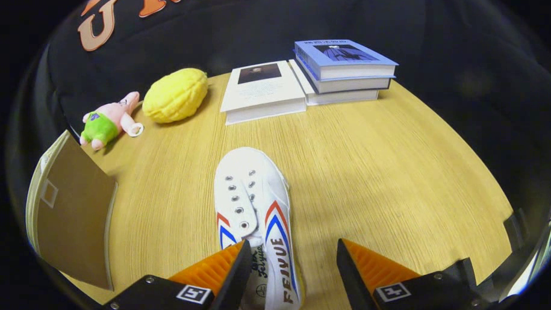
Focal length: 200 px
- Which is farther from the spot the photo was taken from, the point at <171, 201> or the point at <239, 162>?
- Looks like the point at <171, 201>.
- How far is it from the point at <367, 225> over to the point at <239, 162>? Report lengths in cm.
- Roughly 16.9 cm.
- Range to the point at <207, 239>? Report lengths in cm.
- 21.1 cm or so.
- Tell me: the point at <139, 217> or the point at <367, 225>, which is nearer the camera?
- That's the point at <367, 225>.
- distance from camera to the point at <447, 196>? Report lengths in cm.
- Roughly 19.1 cm.
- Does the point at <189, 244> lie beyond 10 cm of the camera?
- yes
